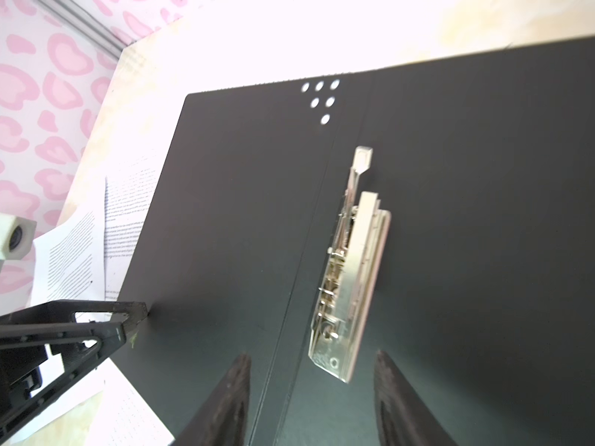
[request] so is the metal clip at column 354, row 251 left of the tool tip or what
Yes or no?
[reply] no
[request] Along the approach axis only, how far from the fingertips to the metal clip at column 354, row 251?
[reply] ~2.3 in
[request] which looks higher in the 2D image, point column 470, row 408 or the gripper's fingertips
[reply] the gripper's fingertips
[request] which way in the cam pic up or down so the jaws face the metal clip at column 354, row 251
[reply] up
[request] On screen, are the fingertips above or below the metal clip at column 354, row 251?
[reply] below
